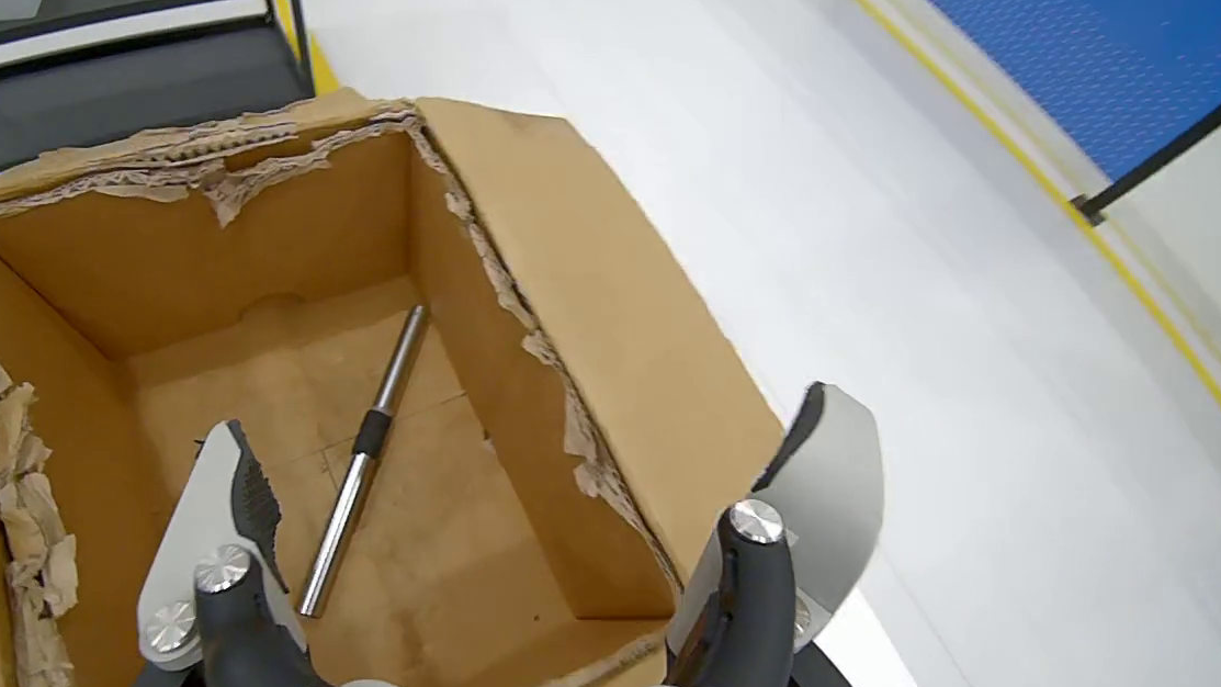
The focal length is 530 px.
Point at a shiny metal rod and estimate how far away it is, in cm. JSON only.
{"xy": [373, 431], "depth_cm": 35.3}
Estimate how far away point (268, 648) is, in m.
0.07
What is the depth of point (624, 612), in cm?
27.5
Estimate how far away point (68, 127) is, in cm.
114.5
